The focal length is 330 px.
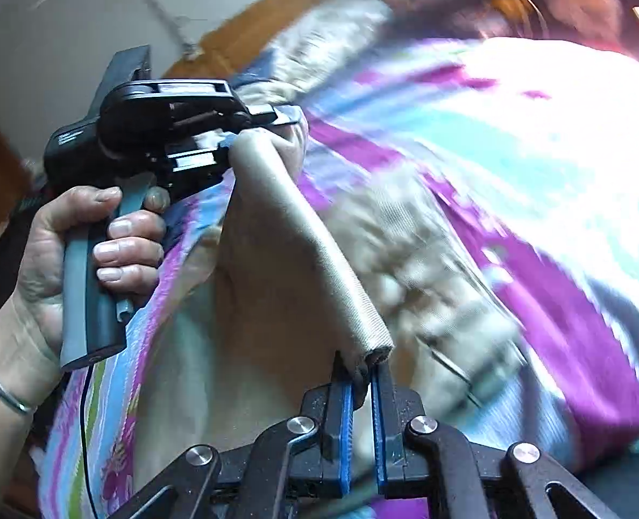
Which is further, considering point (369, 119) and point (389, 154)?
point (369, 119)

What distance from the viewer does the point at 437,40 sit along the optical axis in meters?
0.748

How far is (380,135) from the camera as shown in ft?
1.469

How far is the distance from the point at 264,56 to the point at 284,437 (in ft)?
5.642

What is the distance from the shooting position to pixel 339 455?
0.069 meters

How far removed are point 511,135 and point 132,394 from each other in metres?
0.595

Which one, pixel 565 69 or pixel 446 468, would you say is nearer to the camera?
pixel 446 468

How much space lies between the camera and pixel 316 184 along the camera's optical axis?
46.6 centimetres

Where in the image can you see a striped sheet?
(604, 198)

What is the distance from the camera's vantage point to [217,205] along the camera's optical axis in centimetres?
78.6

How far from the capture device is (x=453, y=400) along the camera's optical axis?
16.1 centimetres

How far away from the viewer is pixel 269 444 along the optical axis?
7.0 cm

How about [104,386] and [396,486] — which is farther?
[104,386]

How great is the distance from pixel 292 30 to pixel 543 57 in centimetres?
157.5

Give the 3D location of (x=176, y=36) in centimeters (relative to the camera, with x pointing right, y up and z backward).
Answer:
(-93.4, 138.2, -156.8)

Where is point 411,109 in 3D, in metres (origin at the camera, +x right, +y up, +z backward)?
(0.132, 0.226, -0.446)

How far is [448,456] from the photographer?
0.059 meters
